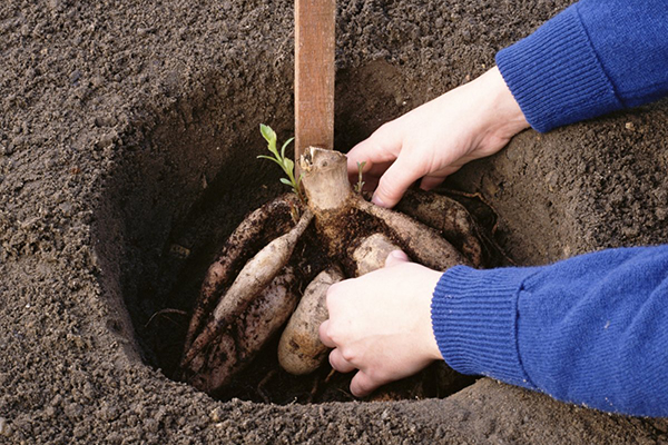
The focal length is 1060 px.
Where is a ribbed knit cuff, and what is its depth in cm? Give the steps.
Location: (480, 322)
Endpoints: (468, 267), (494, 377)
Span in the image = sqrt((494 - 468)**2 + (377 - 267)**2) = 113 px
Actual span ~ 8.5 cm
Distance from the camera = focal length * actual span / span in the image = 1060 * 8.5 / 113 = 79.7 cm
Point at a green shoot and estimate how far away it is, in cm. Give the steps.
Location: (282, 159)
Endpoints: (262, 124), (303, 200)
Span in the image = sqrt((303 - 262)**2 + (200 - 124)**2) = 86 px
Actual span ~ 7.9 cm
Distance from the camera = focal length * actual span / span in the image = 1060 * 7.9 / 86 = 97.4 cm
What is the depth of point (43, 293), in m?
0.884
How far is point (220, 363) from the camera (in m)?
0.965
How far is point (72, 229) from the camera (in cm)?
91.3
